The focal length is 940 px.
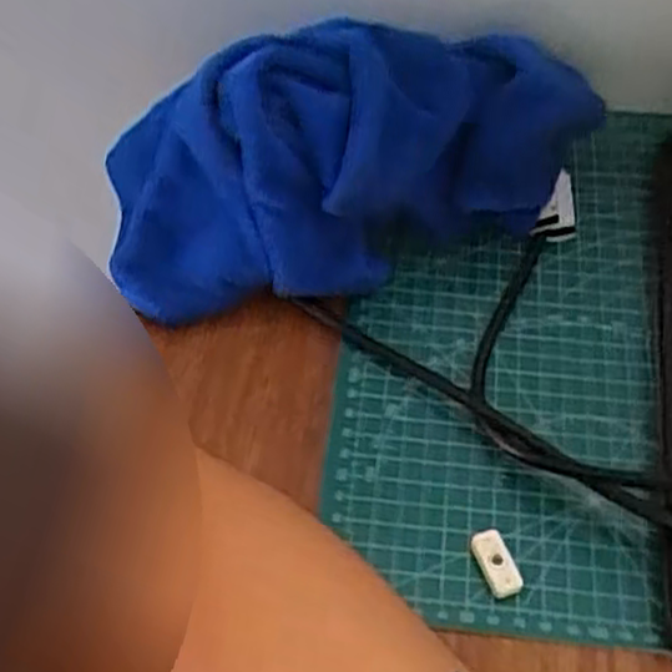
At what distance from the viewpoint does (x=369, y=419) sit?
1.375 ft

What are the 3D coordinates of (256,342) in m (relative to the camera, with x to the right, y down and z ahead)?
(-0.037, 0.003, 0.438)

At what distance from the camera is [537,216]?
462 mm

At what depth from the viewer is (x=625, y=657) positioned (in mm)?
358

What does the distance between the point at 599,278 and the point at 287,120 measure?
0.567 feet

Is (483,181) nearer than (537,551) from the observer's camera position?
No

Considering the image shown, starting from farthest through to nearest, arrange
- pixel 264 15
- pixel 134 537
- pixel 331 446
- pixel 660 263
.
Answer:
1. pixel 264 15
2. pixel 660 263
3. pixel 331 446
4. pixel 134 537

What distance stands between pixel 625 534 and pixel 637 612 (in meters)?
0.032

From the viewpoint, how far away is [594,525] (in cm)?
38.9

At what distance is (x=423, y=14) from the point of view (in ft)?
1.593

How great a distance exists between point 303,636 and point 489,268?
24.7 cm

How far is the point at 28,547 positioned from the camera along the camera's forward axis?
1.128 feet

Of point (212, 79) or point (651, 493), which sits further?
point (212, 79)

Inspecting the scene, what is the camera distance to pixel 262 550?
0.291 metres

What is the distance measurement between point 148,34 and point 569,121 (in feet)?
1.471

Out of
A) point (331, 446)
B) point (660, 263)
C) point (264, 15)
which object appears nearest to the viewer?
point (331, 446)

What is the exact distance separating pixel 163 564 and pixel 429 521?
122 millimetres

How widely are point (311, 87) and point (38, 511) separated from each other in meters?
0.214

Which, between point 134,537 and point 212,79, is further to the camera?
point 212,79

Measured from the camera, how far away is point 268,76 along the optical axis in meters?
0.413

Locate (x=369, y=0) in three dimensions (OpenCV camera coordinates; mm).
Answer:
(19, -187, 519)

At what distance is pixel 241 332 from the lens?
44.1cm

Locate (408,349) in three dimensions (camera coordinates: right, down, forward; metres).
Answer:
(0.034, 0.006, 0.441)
